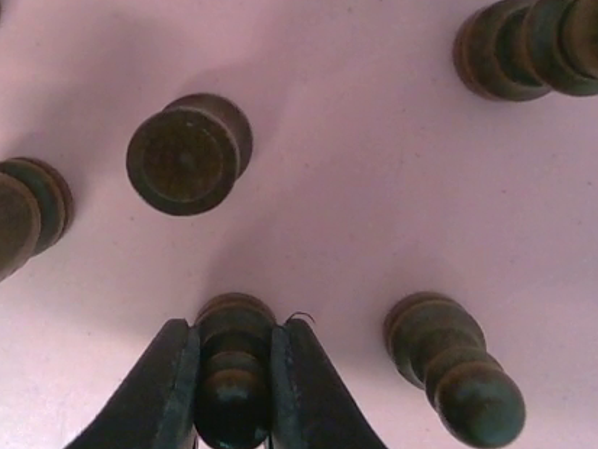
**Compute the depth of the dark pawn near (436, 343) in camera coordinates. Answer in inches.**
About 3.4 inches.

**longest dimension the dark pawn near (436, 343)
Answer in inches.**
About 1.1 inches.

